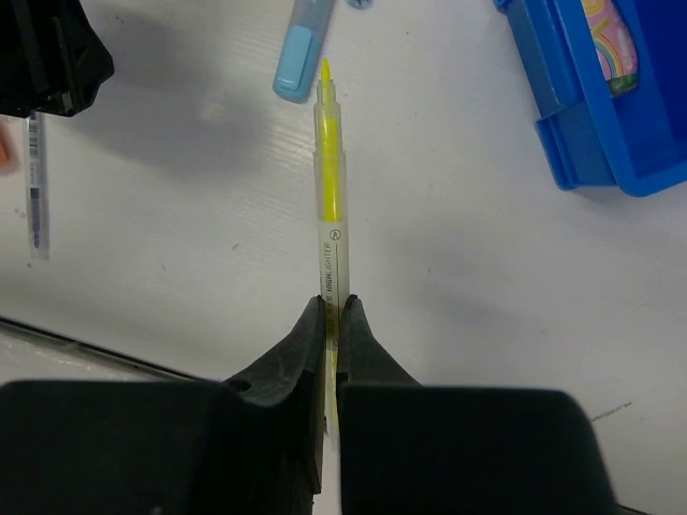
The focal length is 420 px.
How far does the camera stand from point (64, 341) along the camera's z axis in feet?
1.085

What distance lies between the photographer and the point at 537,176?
305 mm

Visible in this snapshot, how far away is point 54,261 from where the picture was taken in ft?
1.047

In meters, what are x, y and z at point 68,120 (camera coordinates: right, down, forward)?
(-0.207, -0.097, 0.303)

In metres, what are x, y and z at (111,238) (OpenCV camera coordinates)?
(-0.183, -0.012, 0.316)

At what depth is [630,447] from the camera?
0.335 m

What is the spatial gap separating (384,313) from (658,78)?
0.245 m

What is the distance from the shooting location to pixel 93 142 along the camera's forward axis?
30.5 cm

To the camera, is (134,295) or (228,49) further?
(134,295)

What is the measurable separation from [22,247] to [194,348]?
151 millimetres

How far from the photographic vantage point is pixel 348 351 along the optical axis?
95mm

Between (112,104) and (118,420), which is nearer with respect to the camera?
(118,420)

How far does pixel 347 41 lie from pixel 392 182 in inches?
4.07

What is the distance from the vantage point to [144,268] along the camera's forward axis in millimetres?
319

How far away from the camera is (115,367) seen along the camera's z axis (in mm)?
326

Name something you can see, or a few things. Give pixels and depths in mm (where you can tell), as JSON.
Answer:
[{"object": "blue tray", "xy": [601, 107], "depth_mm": 219}, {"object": "light blue marker", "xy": [295, 48], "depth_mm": 279}, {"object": "clear yellow highlighter", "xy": [331, 193]}]

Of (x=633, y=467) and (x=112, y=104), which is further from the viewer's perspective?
(x=633, y=467)

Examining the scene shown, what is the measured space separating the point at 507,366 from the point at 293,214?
20.2 cm
